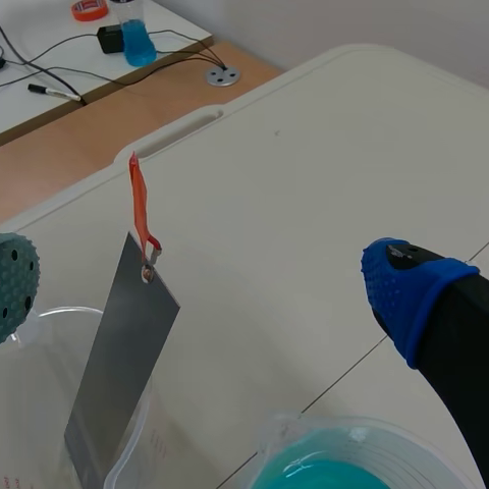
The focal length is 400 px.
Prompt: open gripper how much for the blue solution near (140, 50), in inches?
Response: The blue solution near (140, 50): about 2.2 in.

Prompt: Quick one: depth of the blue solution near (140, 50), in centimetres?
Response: It's 83.4 cm away.

